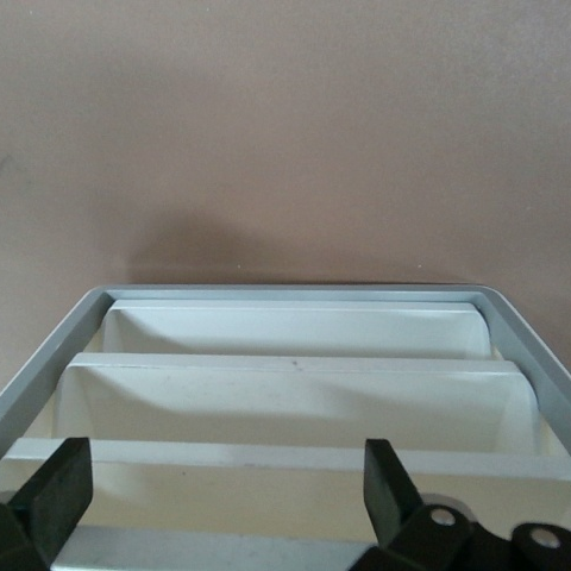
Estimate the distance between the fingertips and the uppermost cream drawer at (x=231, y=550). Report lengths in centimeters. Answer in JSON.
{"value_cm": 3.1}
